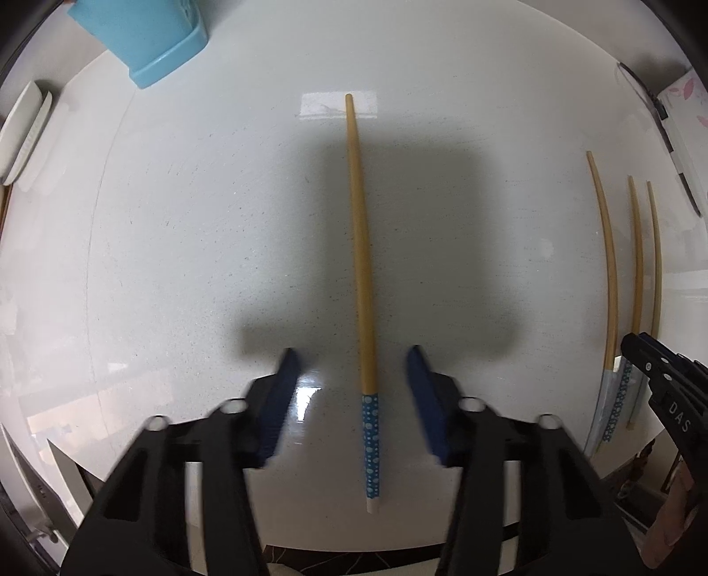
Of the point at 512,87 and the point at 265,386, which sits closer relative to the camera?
the point at 265,386

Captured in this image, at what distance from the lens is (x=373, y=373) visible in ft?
0.414

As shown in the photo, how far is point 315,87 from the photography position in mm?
133

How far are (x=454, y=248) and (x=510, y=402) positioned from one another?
0.094m

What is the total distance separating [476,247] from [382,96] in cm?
10.5

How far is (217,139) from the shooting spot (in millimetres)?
133

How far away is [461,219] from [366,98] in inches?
3.60

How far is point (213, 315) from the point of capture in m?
0.131

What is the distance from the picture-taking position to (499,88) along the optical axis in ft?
0.431

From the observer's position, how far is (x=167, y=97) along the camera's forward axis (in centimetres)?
13.5

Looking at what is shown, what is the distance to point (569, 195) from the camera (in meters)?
0.129

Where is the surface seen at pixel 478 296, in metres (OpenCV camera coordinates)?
(0.066, 0.003, 0.130)

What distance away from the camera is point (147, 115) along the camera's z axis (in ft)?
0.443

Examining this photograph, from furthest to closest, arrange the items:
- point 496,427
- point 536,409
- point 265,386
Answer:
point 536,409 > point 265,386 > point 496,427

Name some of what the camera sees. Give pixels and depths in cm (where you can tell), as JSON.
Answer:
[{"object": "white dish", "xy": [22, 132]}, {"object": "white round table", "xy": [176, 247], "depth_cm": 13.2}, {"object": "blue utensil holder", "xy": [141, 35]}]

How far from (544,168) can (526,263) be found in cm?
7.0

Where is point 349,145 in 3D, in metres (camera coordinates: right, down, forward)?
(0.000, -0.078, 0.131)

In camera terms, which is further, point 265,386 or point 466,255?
point 466,255
